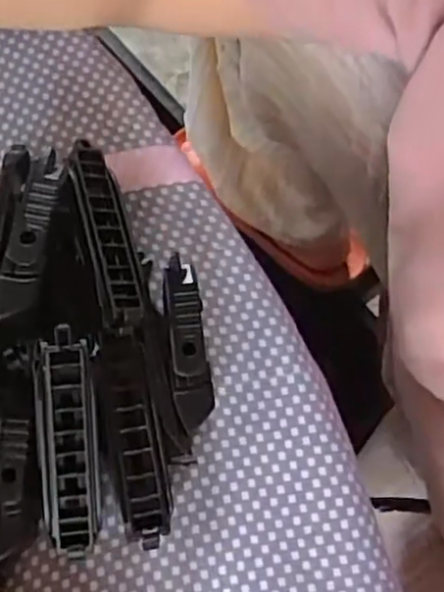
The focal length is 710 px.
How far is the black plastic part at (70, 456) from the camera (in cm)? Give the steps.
Opposite edges: (60, 325), (75, 558)
Physical span: about 8.1 cm
Apparent span = sqrt((75 - 60)^2 + (558 - 325)^2) = 233 px
Distance from the camera = focal length * physical span / apparent span = 710 * 8.1 / 233 = 24.7 cm
